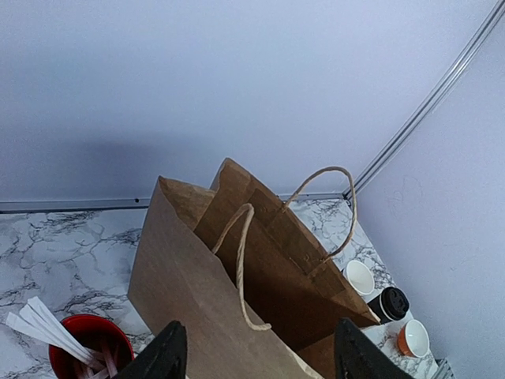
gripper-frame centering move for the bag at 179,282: Left by 0.083 m; down by 0.106 m
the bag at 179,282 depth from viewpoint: 0.263 m
